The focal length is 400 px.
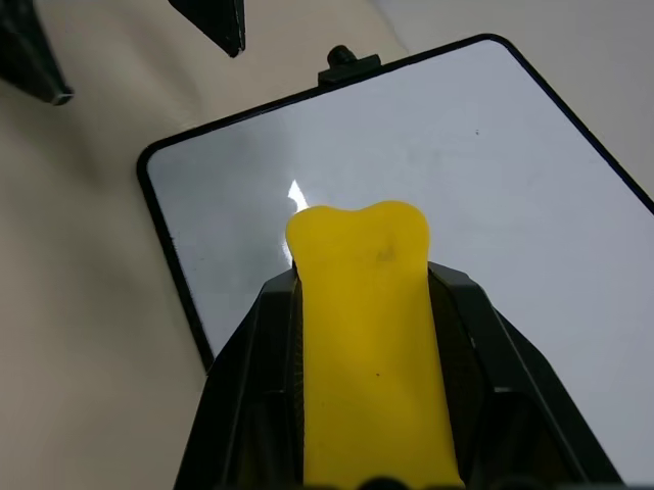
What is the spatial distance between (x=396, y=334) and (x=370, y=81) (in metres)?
0.14

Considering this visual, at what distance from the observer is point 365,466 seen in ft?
0.23

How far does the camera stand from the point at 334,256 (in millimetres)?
92

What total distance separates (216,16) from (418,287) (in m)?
0.11

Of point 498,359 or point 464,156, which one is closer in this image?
point 498,359

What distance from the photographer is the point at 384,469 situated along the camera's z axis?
0.232 feet

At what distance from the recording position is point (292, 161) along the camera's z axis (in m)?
0.17

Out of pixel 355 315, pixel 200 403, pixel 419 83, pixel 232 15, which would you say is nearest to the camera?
pixel 200 403

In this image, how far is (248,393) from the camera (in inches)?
2.36

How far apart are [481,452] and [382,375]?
22mm

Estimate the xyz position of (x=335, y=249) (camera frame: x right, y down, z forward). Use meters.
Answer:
(0.003, 0.001, 0.092)

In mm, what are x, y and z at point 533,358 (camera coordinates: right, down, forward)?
(34, 18, 64)

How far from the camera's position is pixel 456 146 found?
0.17 meters

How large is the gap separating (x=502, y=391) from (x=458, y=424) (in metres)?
0.01

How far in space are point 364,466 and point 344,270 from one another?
39 millimetres

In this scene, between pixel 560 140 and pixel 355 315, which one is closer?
pixel 355 315

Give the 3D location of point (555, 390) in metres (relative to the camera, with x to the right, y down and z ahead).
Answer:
(0.036, 0.022, 0.061)

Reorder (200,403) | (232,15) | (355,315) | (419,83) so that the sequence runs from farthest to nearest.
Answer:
1. (419,83)
2. (232,15)
3. (355,315)
4. (200,403)

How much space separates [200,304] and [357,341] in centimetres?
8.1

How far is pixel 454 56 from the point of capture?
0.19 meters

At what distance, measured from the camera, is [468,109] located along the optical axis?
0.18 m

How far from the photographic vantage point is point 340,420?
2.97 inches

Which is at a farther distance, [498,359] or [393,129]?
[393,129]
